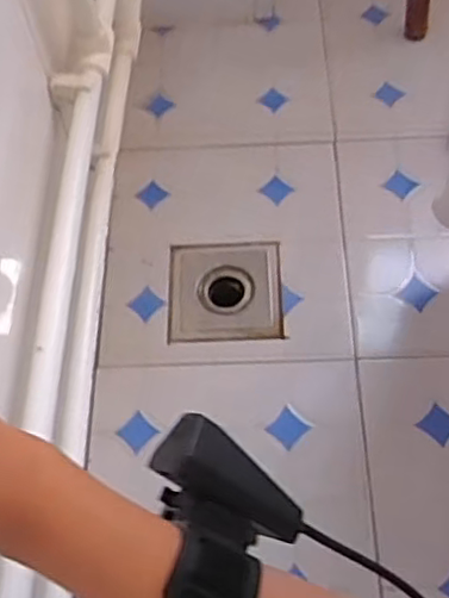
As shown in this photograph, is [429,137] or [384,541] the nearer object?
[384,541]

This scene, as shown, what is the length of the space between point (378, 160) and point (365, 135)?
4.1 cm

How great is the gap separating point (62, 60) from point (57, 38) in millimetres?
21

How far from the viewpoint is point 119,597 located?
0.889 feet

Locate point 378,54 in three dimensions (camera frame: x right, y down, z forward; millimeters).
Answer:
(208, -332, 983)

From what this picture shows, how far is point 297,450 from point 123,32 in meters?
0.47

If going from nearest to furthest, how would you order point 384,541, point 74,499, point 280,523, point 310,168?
point 74,499
point 280,523
point 384,541
point 310,168

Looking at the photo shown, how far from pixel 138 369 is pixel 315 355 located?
0.609ft

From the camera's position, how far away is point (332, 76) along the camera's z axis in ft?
3.17

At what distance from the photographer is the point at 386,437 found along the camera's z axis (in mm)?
721

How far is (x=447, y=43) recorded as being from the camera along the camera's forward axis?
97.1 centimetres

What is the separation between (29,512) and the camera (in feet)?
0.84

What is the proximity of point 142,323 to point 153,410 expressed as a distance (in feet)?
0.34

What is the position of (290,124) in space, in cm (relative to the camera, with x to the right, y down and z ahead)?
(8.4, -22.3, 92.7)

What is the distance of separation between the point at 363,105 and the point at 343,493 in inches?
19.82

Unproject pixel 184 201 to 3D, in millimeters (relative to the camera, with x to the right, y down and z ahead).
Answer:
(-49, -117, 877)

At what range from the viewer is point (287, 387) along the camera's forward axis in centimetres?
75.0

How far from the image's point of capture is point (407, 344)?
0.77 metres

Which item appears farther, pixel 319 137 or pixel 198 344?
pixel 319 137

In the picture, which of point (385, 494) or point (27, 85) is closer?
point (27, 85)

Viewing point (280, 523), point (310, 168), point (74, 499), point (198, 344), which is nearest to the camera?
point (74, 499)

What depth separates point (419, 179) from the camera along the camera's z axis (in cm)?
87.7

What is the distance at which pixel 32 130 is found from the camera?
2.066 ft
